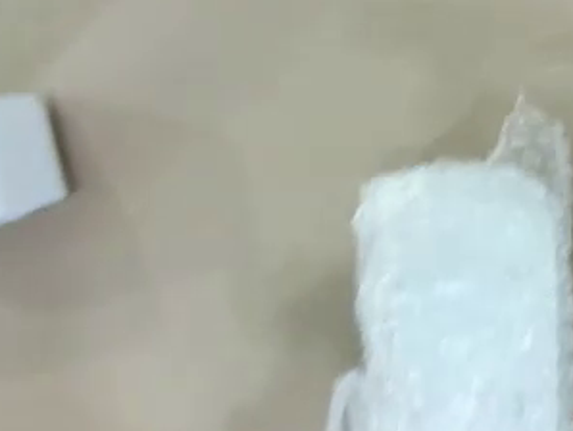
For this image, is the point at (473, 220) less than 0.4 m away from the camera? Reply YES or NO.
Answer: YES
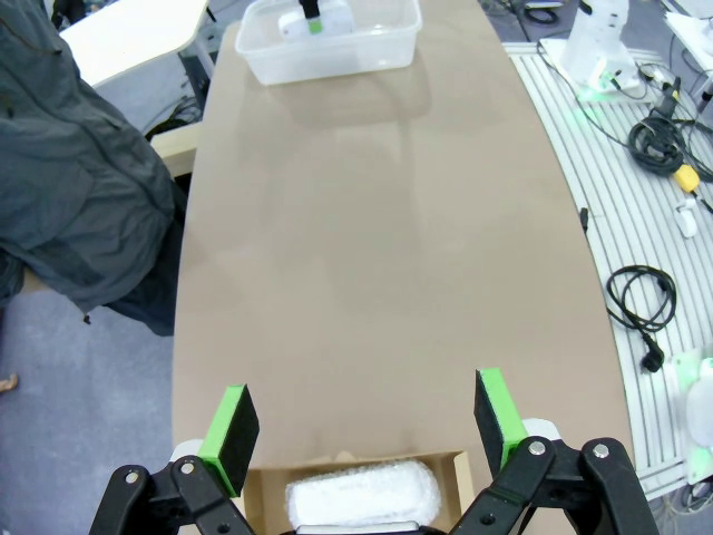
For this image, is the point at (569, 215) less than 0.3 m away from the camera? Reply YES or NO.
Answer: NO
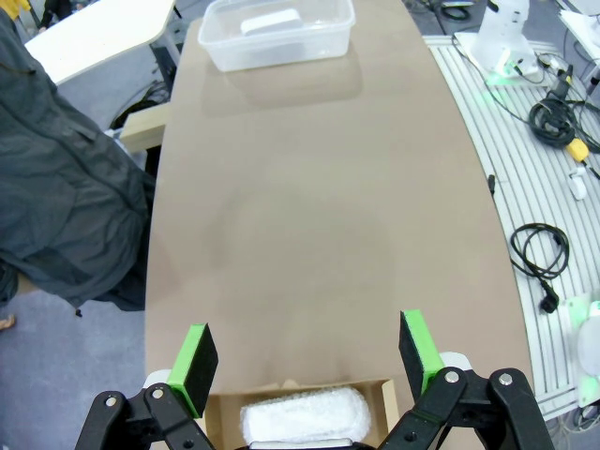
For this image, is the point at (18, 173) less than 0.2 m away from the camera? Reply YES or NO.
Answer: NO
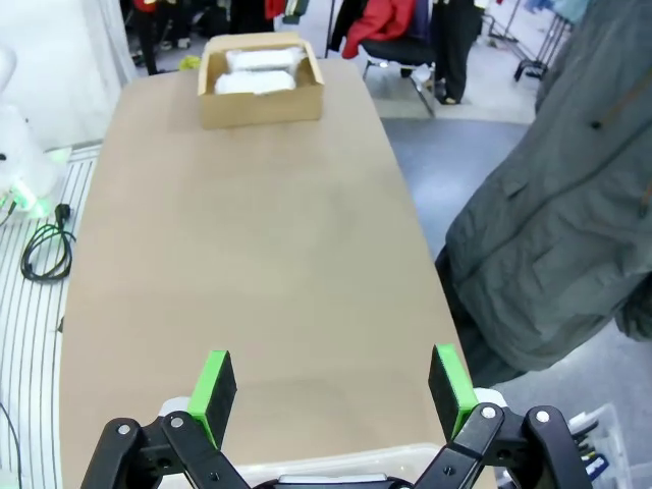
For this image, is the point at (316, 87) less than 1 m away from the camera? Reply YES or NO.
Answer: YES
